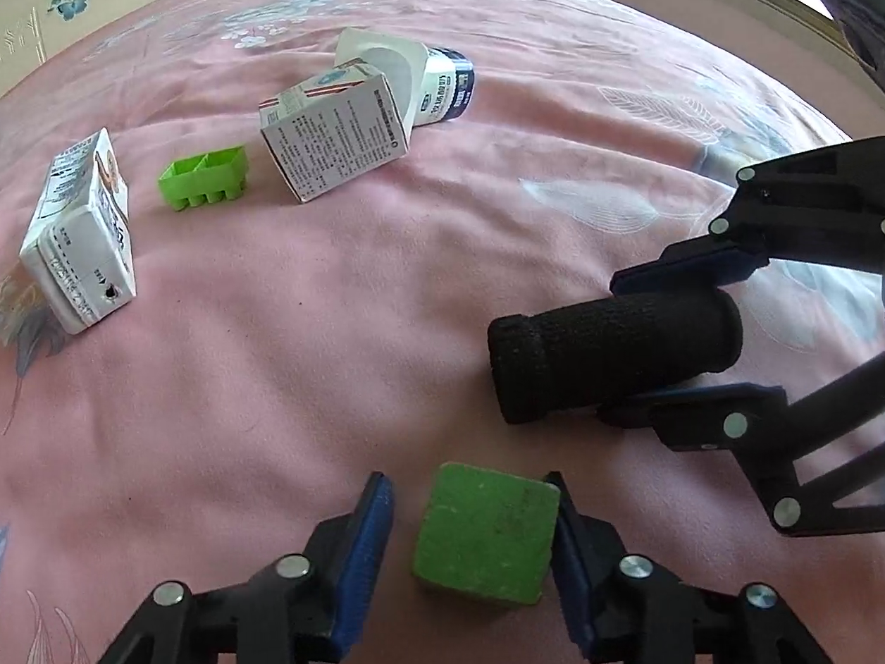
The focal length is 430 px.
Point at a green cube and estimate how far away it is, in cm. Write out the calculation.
Position in the image: (485, 536)
Endpoints: (422, 521), (551, 549)
Apparent span = sqrt((551 - 422)**2 + (549 - 521)**2) = 132 px
Actual span ~ 2.9 cm
Depth = focal length * actual span / apparent span = 430 * 2.9 / 132 = 9.4 cm
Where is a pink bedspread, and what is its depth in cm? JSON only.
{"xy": [289, 352], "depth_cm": 13.7}
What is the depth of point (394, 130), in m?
0.166
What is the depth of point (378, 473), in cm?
11.2
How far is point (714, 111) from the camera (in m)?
0.274
